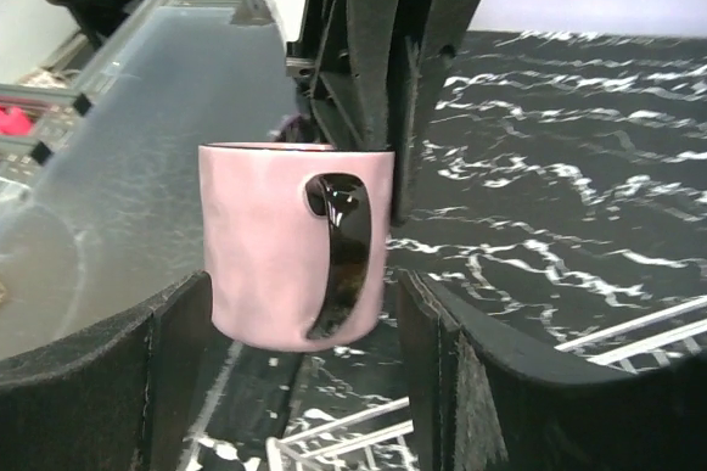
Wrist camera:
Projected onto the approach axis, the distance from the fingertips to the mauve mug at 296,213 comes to 0.04m.
